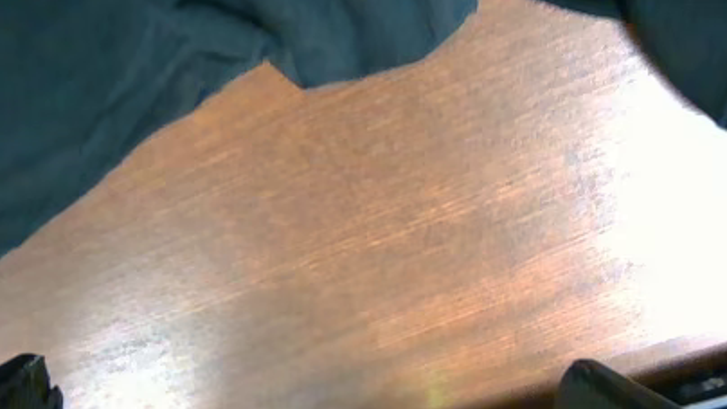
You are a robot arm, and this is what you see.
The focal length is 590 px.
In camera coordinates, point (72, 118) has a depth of 28.5 cm.
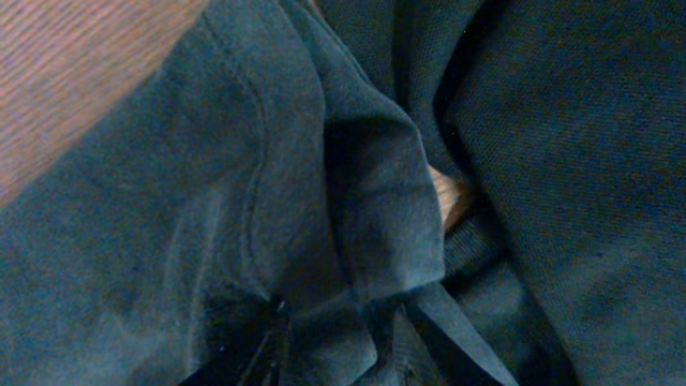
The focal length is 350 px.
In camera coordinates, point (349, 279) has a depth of 10.5 cm.
